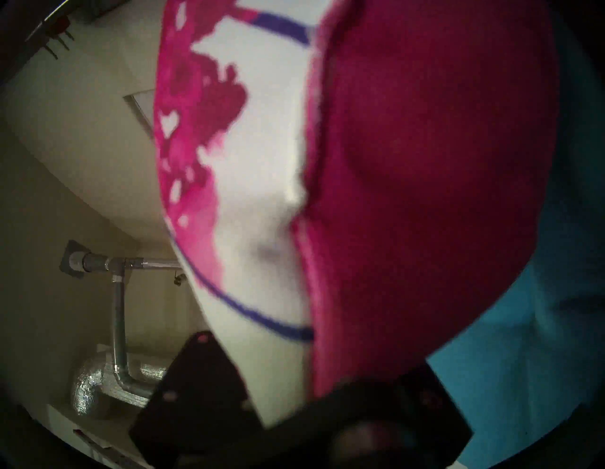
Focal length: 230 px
### Is the point at 98,171 further away from the camera than the point at 136,288?
nope

### How far is the point at 120,293 located from the point at 84,187 in m?
The distance is about 0.90m.

### how far away is the point at 122,335 from the camera in this shot
Measure in m.
Approximately 1.42m.

### The point at 122,335 is how far from the point at 86,128 in m?
Best guess: 1.37m.

